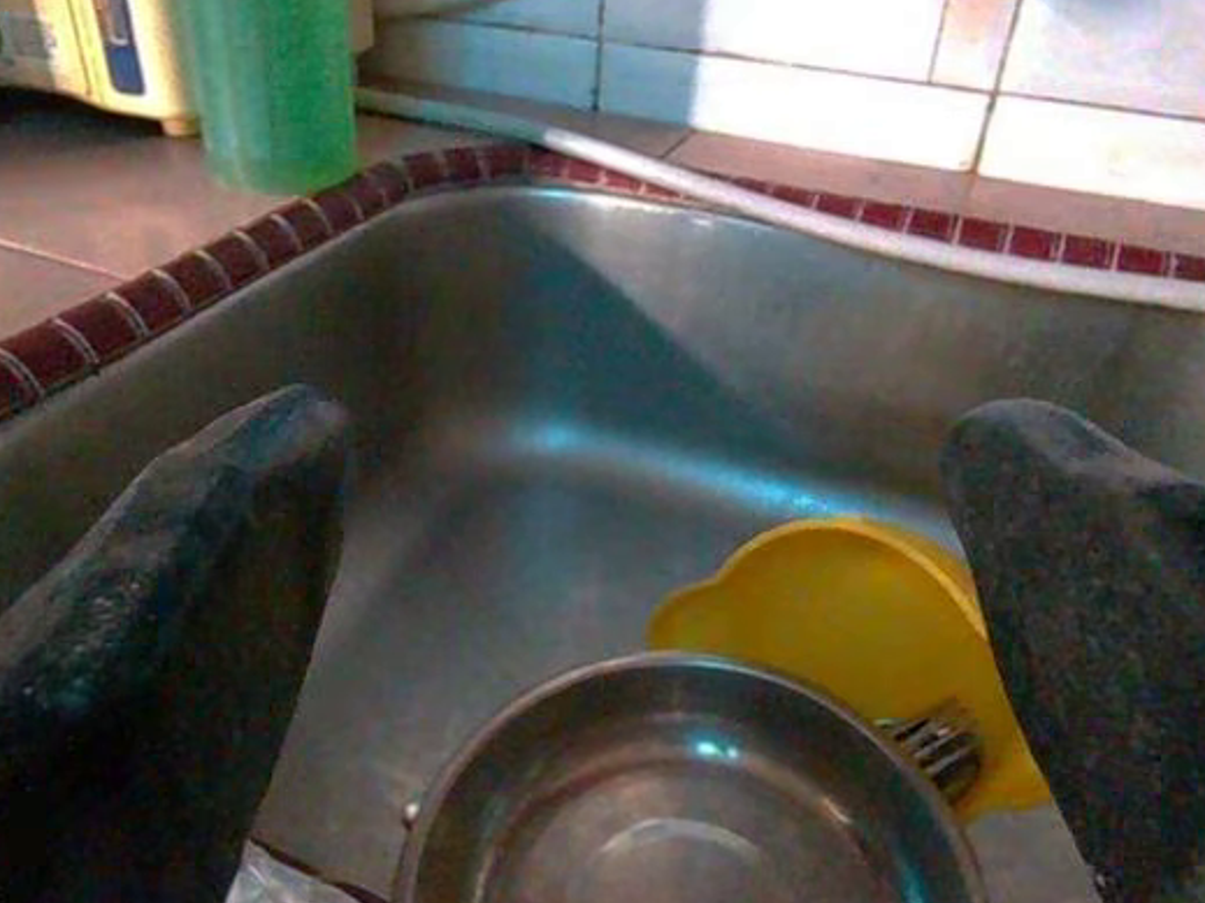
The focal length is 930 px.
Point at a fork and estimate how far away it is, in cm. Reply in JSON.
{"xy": [939, 741], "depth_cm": 31.1}
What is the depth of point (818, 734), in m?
0.314
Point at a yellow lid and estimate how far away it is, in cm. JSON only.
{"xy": [846, 616], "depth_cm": 32.9}
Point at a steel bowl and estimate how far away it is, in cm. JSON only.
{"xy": [683, 802], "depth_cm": 32.1}
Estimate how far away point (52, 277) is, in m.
0.303
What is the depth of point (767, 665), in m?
0.326
